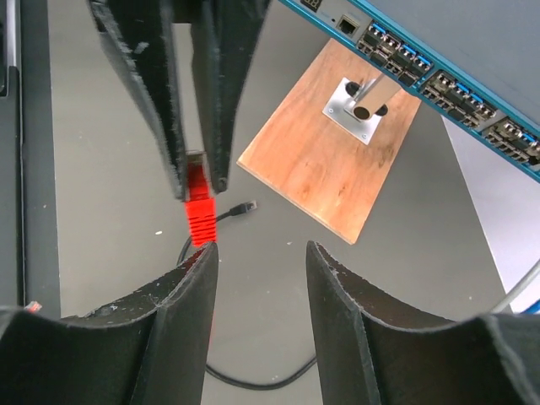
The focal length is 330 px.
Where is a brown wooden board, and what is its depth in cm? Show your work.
Location: (302, 155)
Edge pixels: (283, 100), (386, 173)
Span in the image = sqrt((386 - 283)^2 + (173 - 100)^2) = 126 px
True span ≈ 22.0 cm
Depth = focal length * true span / span in the image = 330 * 22.0 / 126 = 57.6 cm
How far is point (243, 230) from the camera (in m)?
0.48
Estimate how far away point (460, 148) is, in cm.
67.2
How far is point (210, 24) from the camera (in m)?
0.10
